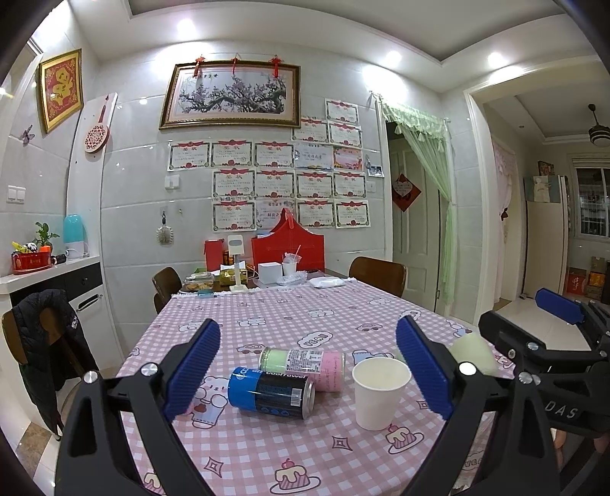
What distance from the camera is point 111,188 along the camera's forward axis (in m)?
1.103

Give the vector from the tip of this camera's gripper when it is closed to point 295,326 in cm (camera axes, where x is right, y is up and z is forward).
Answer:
(-3.0, -15.6, 47.6)

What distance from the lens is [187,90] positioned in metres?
1.166

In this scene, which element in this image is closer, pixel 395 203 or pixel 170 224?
pixel 170 224

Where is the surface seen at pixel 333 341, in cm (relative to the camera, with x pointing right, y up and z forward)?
(6.2, -19.8, 51.6)

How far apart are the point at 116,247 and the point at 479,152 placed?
3.075m

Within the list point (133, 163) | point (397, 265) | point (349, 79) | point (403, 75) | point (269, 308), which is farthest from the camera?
point (403, 75)

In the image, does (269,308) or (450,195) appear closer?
(269,308)

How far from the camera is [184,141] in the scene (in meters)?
1.238

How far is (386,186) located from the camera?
1728 millimetres

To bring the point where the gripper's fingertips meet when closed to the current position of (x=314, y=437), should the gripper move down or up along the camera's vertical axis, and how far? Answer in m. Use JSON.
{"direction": "down", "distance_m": 0.200}

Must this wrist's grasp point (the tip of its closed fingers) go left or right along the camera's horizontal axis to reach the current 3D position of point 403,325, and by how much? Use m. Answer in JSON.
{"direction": "right", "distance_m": 0.047}

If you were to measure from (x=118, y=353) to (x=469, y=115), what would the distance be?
12.106 ft

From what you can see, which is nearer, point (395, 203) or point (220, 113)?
point (220, 113)

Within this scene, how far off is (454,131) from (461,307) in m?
1.847

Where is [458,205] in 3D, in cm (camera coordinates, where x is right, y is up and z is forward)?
(154.4, 50.9, 199.6)

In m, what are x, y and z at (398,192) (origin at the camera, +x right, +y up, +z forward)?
(1.032, 0.702, 2.449)

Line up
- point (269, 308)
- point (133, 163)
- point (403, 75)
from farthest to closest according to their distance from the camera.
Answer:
point (403, 75) > point (133, 163) > point (269, 308)

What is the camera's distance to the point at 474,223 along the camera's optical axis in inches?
72.84

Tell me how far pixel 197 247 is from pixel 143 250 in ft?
1.224

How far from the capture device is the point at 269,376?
0.943ft

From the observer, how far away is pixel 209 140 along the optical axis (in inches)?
50.88

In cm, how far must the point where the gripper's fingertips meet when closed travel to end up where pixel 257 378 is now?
21.2

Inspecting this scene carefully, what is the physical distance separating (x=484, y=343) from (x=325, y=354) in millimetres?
273

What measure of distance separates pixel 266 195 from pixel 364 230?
0.749 meters

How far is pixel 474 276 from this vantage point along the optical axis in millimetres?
1877

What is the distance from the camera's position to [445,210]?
2.077 meters
